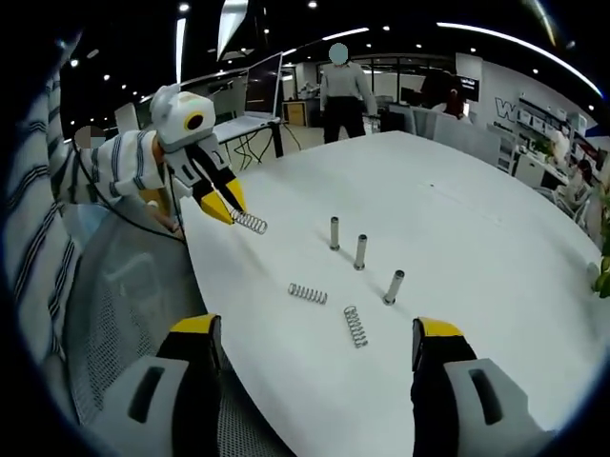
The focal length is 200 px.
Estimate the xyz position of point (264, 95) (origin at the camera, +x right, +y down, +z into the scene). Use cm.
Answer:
(-17.3, -48.8, 58.5)

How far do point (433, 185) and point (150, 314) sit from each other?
681 millimetres

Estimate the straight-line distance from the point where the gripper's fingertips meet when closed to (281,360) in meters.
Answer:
0.117

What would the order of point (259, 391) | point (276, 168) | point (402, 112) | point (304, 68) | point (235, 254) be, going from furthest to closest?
1. point (304, 68)
2. point (402, 112)
3. point (276, 168)
4. point (235, 254)
5. point (259, 391)

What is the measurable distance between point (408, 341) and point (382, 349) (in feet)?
0.113

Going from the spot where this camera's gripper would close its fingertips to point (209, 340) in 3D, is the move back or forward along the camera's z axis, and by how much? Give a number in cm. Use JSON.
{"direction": "back", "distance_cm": 4.9}

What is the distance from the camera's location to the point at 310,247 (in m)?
0.336

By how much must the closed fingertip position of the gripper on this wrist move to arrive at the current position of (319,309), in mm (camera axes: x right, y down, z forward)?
(5, 38, 121)

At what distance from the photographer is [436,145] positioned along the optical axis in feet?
2.763

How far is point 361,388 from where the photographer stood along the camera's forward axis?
0.163m

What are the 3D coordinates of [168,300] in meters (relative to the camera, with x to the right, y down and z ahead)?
(-0.223, 0.105, 0.239)

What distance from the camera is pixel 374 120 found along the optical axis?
4.180 m

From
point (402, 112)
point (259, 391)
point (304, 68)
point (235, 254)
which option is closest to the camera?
point (259, 391)

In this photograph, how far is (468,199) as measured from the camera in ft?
1.405

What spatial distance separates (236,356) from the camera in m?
0.198

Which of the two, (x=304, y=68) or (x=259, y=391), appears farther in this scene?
(x=304, y=68)

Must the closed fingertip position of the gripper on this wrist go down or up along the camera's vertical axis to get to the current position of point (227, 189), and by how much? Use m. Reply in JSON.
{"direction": "up", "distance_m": 0.116}

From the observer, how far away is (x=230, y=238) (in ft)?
1.211

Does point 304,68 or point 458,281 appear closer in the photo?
point 458,281

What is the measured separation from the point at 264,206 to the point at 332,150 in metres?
0.420

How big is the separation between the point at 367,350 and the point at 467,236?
0.307 metres

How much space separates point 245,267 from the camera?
31.1cm

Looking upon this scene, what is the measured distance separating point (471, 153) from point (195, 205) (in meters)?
1.383

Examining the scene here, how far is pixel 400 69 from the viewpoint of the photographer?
12.584 ft

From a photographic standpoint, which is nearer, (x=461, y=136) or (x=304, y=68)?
(x=461, y=136)

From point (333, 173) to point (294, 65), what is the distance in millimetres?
6572

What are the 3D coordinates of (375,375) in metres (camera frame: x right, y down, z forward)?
(0.068, 0.157, 0.172)
